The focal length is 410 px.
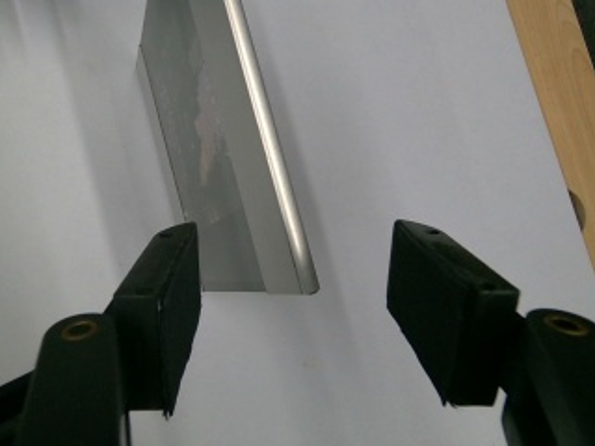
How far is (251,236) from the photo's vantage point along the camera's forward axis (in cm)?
14.9

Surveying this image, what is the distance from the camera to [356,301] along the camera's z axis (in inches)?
11.56

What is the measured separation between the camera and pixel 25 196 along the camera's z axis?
23.9 centimetres

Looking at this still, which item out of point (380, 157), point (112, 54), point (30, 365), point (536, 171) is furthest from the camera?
point (536, 171)

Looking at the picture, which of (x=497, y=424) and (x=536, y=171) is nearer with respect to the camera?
(x=497, y=424)

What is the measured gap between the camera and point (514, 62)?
0.351 meters

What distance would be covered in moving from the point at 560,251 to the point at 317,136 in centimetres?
22.2

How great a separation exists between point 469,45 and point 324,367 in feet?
0.914

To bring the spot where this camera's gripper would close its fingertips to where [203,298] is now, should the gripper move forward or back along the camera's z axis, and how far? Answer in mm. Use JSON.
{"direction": "forward", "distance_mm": 151}

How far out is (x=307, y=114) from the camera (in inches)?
11.65

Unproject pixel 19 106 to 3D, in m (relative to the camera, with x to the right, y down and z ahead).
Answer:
(-0.178, -0.075, 0.242)

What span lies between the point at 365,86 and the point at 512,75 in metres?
0.132

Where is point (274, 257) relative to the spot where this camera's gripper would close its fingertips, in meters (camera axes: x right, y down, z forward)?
(-0.006, 0.005, 0.022)

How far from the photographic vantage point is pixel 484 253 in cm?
32.6

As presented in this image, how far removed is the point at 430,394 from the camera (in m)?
0.304

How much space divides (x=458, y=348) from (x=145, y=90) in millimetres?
258

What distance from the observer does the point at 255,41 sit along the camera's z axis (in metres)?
0.290

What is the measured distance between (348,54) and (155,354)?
0.292 meters

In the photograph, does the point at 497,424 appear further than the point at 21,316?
Yes

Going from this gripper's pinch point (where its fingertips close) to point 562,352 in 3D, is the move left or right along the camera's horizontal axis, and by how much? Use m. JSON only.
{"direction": "right", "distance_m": 0.041}

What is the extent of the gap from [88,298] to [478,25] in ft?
1.198

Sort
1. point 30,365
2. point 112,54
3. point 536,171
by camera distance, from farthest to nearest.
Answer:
point 536,171 → point 112,54 → point 30,365

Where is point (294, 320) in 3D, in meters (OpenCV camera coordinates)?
(-0.002, 0.067, 0.280)

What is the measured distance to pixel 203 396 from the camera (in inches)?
10.18

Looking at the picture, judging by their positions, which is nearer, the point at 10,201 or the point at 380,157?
the point at 10,201

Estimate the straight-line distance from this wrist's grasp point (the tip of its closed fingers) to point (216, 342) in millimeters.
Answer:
176

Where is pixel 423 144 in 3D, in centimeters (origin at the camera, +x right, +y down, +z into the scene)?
(9.6, -6.1, 32.0)
